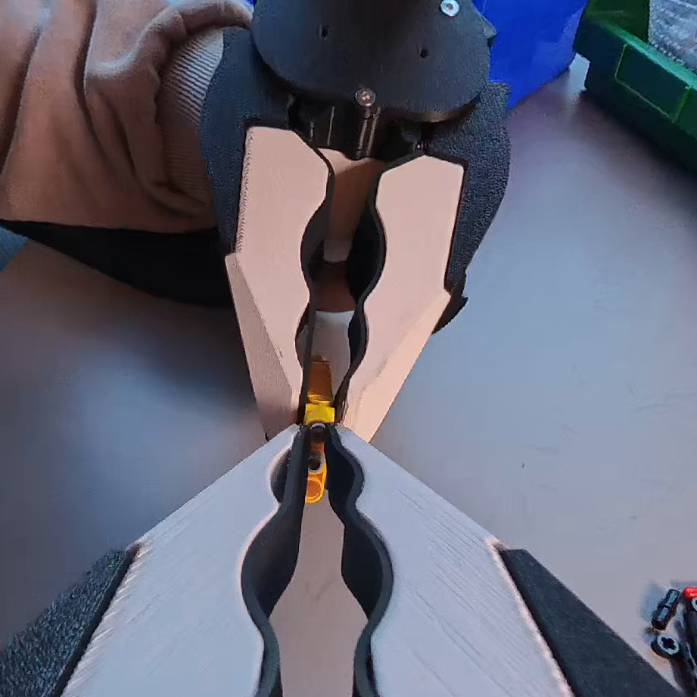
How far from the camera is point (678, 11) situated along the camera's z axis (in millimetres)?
485

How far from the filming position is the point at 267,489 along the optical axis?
10.7cm

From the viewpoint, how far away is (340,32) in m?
0.207

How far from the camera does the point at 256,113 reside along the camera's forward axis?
7.78 inches

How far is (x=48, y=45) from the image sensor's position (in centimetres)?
29.9

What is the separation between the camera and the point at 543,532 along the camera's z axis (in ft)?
0.743

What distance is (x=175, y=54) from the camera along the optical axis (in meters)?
0.291
